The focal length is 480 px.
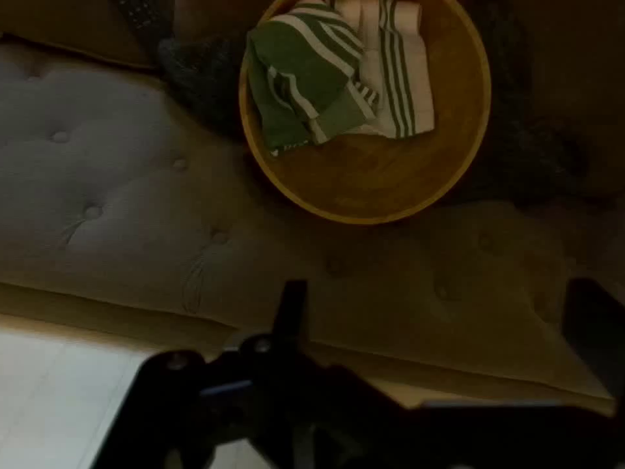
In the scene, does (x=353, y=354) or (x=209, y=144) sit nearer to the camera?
(x=353, y=354)

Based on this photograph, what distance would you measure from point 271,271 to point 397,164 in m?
0.222

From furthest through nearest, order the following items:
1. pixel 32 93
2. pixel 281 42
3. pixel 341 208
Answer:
pixel 32 93
pixel 341 208
pixel 281 42

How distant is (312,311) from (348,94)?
0.939 ft

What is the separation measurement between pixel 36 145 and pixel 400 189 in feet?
1.630

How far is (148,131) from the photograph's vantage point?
28.41 inches

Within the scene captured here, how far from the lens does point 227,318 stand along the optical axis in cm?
61.7

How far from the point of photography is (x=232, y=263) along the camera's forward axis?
0.644m

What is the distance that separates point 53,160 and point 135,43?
211mm

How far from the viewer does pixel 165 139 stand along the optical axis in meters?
0.720

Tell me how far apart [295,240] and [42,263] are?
315mm

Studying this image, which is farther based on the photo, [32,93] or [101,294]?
[32,93]

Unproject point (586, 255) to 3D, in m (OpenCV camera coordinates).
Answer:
(0.444, 0.033, 0.742)

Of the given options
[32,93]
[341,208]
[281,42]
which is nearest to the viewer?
[281,42]

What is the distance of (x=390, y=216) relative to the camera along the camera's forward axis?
56.5 cm

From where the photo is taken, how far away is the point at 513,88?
654 mm

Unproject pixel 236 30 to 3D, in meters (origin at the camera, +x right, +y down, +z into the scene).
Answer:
(-0.109, -0.293, 0.698)

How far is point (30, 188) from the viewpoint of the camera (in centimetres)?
64.7

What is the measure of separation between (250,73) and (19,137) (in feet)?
1.197

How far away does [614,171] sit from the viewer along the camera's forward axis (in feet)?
2.486

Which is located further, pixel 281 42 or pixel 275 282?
pixel 275 282

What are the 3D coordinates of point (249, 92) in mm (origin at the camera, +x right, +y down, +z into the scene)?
(-72, -163, 556)

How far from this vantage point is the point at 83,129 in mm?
707
